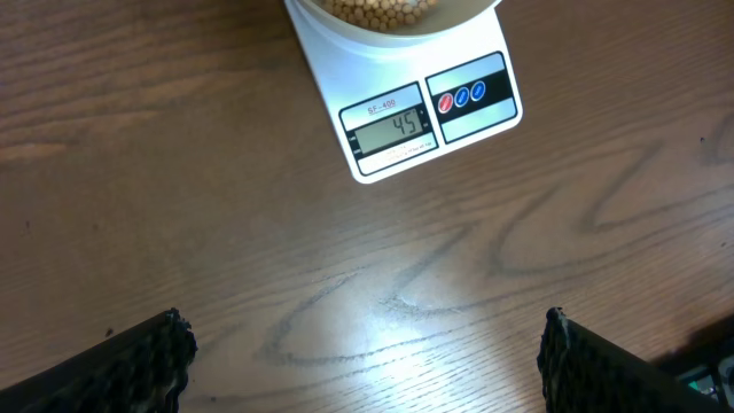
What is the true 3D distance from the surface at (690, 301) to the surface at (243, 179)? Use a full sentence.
Taking depth into account, the surface at (690, 301) and the surface at (243, 179) are 43.0 cm apart.

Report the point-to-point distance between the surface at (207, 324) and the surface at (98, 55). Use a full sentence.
distance from the surface at (207, 324) to the surface at (98, 55) is roughly 22.4 cm

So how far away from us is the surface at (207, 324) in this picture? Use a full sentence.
The surface at (207, 324) lies at roughly 30.5 cm from the camera.

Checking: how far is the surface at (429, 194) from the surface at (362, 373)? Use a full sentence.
A straight line from the surface at (429, 194) to the surface at (362, 373) would be 16.6 cm long.

